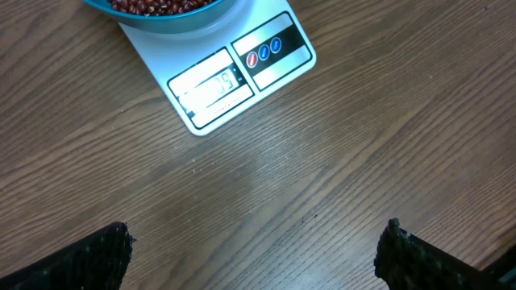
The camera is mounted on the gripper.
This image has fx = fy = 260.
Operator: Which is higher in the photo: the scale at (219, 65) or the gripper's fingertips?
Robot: the scale at (219, 65)
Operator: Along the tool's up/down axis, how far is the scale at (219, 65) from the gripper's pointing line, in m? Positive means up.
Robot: 0.030
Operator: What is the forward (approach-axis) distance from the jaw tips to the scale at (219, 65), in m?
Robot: 0.195
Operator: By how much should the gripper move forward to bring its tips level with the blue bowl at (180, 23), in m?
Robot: 0.147
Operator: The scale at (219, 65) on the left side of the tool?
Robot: yep
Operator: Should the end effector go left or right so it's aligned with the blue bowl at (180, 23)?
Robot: left
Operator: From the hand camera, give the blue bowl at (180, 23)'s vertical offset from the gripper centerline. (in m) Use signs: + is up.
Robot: 0.068
